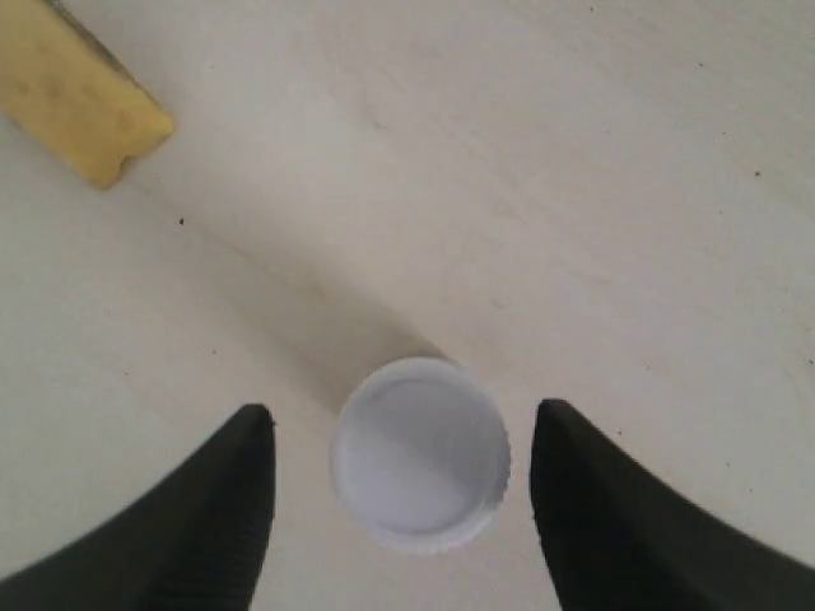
[request] How far does the TCP still need to travel forward to reach the level of the yellow sponge at pixel (69, 94)? (in inches)
[reply] 3.9 inches.
[request] Estimate the distance between the fingertips and the round bottle cap at pixel (420, 452). (in inches)
[reply] 0.2 inches.
[request] Does reaching the yellow sponge at pixel (69, 94) mean moving the hand left or right?
[reply] Left.
[request] To aim the TCP right at the yellow sponge at pixel (69, 94), is that up or down in the image?
[reply] Up.
